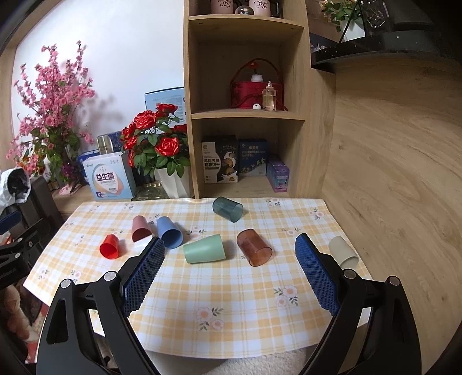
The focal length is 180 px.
The green cup located at (x=204, y=250) measures 0.06 m across.
The depth of the green cup located at (x=204, y=250) is 0.45 m.
In camera coordinates, the brown cup located at (x=254, y=247) has a depth of 0.44 m.
The distance separating the beige cup located at (x=342, y=251) and the blue cup located at (x=166, y=226) is roughly 0.52 m.
Taking its longest dimension, the brown cup located at (x=254, y=247) measures about 0.11 m.
In the comparison between the blue cup located at (x=166, y=226) and the beige cup located at (x=342, y=251), the closer to the camera is the beige cup.
